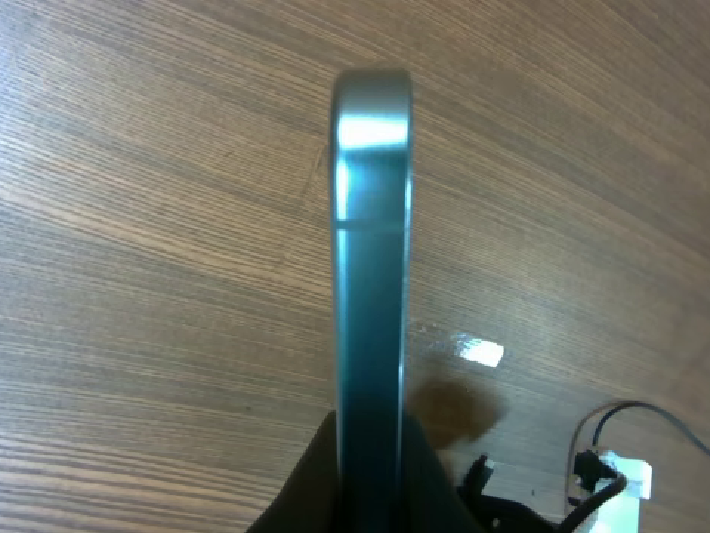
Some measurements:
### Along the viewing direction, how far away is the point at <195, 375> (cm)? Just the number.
30.6

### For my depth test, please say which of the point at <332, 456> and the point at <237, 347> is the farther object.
point at <237, 347>

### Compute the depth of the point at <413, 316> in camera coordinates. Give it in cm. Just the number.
34.8

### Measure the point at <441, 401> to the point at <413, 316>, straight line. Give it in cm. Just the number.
7.4

